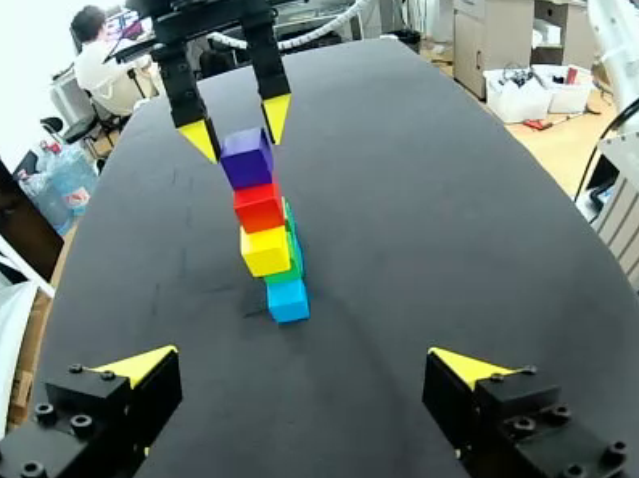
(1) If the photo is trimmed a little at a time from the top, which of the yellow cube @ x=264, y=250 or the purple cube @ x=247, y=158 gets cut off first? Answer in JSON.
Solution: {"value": "the purple cube"}
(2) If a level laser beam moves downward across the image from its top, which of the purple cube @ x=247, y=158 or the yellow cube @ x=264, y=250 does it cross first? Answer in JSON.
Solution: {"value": "the purple cube"}
